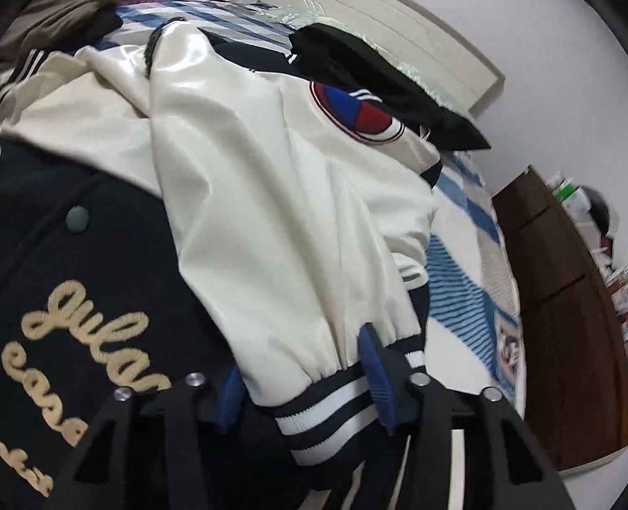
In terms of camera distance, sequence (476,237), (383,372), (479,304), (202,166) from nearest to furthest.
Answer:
1. (383,372)
2. (202,166)
3. (479,304)
4. (476,237)

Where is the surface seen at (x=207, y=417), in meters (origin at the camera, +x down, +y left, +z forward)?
(0.049, 0.032, 0.061)

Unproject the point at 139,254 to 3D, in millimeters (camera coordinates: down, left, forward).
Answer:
(-1, 84, 102)

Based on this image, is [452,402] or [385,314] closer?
[452,402]

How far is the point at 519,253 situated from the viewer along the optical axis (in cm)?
72.1

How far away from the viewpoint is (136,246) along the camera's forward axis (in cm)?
10.3

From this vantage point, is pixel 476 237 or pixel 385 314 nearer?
pixel 385 314

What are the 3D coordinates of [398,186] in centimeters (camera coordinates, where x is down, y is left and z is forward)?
(-6.3, -7.7, 21.9)

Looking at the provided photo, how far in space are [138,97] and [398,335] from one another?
0.765 ft

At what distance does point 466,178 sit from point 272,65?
22.91 inches

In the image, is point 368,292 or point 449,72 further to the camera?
point 449,72

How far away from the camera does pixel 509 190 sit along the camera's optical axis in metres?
0.967

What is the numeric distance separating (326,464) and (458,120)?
2.099 ft

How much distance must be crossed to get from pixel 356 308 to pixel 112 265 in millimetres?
119

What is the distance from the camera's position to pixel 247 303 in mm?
100

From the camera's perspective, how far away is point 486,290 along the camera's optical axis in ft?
0.956

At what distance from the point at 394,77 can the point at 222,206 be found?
55.1 centimetres

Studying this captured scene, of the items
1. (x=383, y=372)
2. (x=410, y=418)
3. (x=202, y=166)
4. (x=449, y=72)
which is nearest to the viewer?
(x=410, y=418)

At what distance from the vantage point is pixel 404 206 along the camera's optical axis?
193 millimetres

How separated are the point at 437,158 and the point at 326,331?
28.8 cm

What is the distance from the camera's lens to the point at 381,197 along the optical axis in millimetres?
190

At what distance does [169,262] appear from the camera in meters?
0.108

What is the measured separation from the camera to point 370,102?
0.330 m
